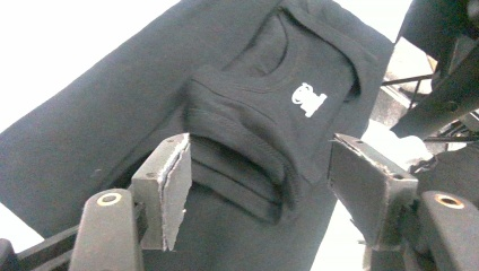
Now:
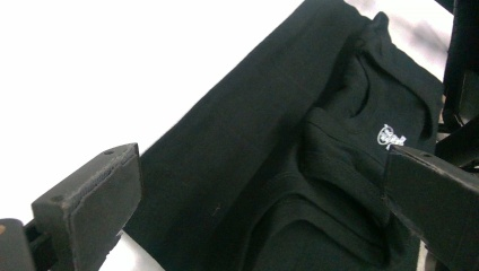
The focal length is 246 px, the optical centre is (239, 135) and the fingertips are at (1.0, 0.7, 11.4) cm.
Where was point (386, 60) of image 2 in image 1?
[312, 16]
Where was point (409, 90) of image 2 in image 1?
[333, 47]
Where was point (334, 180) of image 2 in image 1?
[216, 136]
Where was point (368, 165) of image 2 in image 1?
[258, 121]
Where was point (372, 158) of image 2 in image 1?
[262, 114]
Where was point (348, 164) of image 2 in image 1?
[233, 120]
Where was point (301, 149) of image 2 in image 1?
[186, 108]
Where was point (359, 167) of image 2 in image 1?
[246, 123]
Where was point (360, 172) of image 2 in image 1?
[248, 128]
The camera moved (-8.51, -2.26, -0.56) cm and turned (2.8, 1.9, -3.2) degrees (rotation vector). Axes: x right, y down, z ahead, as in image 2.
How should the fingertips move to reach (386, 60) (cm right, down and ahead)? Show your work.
Same point in image 1: (312, 16)
Lens distortion: small
Corrected for the turn = (312, 16) rotated by (-2.8, -1.9, 3.2) degrees = (308, 35)
Disparity in x = 308 - 386 = -78 px
Pixels from centre = 308 - 239 = 69 px
Depth = (focal length * move right - pixels from centre * move ahead) / disparity = (246 * (-8.51) - 69 * (-0.56)) / (-78) = (-2093.46 - (-38.64)) / (-78) = -2054.82 / (-78) = 26.3 cm
Right of the camera ≈ 15.9 cm
Down from the camera ≈ -8.1 cm
From the fingertips = (right, down, depth) - fingertips = (15.9, -8.1, 26.3) - (1.0, 0.7, 11.4) = (14.9, -8.8, 14.9) cm
Between the fingers? no
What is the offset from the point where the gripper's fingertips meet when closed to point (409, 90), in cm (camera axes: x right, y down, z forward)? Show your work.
Same point in image 1: (333, 47)
Lens distortion: small
Corrected for the turn = (333, 47) rotated by (-2.8, -1.9, 3.2) degrees = (327, 66)
Disparity in x = 327 - 409 = -82 px
Pixels from centre = 327 - 239 = 88 px
Depth = (focal length * move right - pixels from centre * move ahead) / disparity = (246 * (-8.51) - 88 * (-0.56)) / (-82) = (-2093.46 - (-49.28)) / (-82) = -2044.18 / (-82) = 24.9 cm
Right of the camera ≈ 17.4 cm
Down from the camera ≈ -4.6 cm
From the fingertips = (right, down, depth) - fingertips = (17.4, -4.6, 24.9) - (1.0, 0.7, 11.4) = (16.4, -5.3, 13.5) cm
Between the fingers? no
